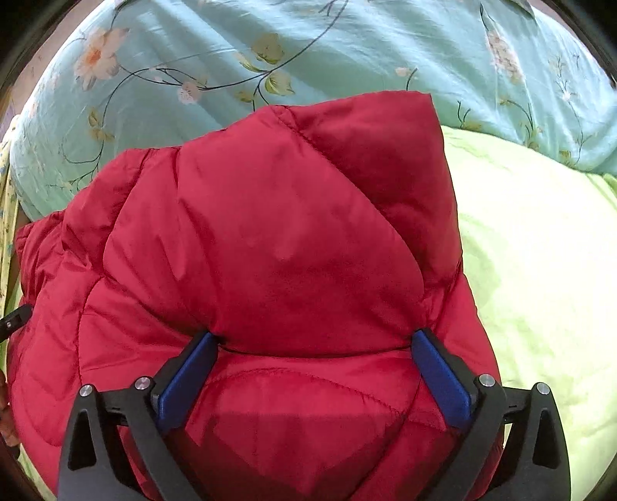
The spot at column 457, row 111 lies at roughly 20.2 centimetres from the camera.
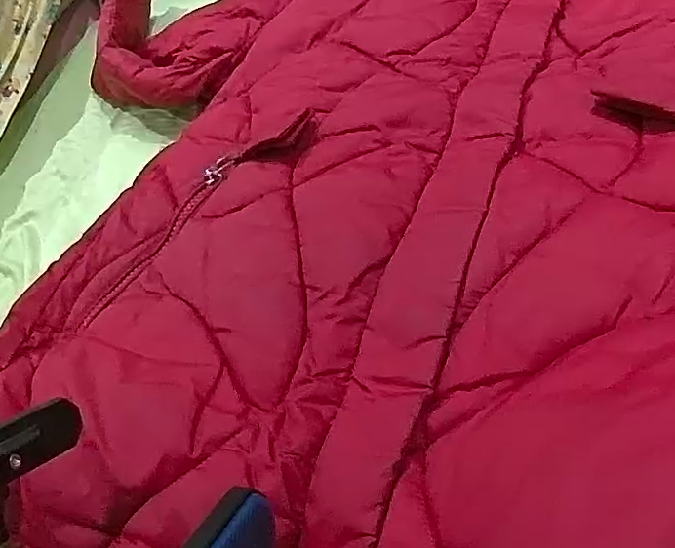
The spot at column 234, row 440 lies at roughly 24.4 centimetres from the camera.
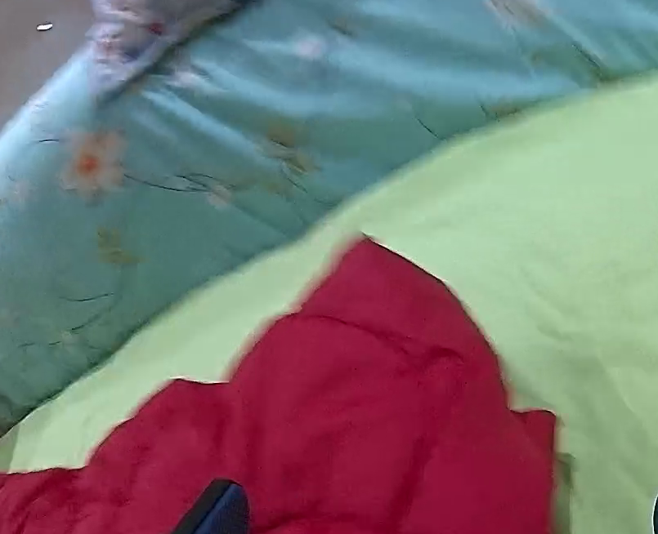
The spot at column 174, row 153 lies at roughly 57.8 centimetres from the camera.
